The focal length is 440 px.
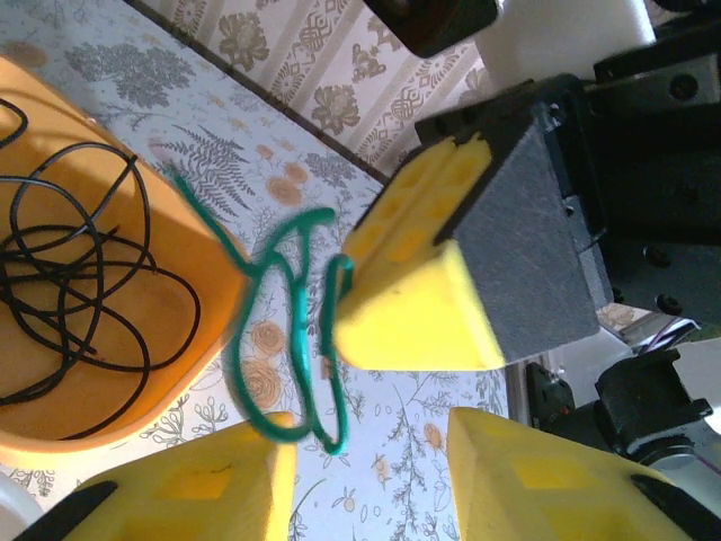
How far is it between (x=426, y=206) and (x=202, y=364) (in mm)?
166

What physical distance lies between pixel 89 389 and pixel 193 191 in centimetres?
19.3

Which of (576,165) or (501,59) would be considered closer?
(576,165)

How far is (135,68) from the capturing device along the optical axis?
16.91 inches

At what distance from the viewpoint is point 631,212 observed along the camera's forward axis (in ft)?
0.370

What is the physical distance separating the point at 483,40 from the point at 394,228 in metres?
0.071

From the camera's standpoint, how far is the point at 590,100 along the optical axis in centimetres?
11.2

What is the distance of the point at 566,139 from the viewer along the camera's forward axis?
109 mm

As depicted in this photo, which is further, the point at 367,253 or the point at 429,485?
the point at 429,485

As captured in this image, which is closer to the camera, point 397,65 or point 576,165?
point 576,165

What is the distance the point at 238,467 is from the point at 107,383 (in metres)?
0.220

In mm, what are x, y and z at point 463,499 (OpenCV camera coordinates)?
(19, 43, 82)

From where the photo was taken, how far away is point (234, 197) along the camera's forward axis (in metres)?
0.402

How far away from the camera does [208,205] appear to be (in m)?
0.378

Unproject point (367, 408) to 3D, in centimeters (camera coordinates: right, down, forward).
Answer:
(0.3, 10.9, 34.9)

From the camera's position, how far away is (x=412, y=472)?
0.337 metres

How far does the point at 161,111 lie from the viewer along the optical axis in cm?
41.4
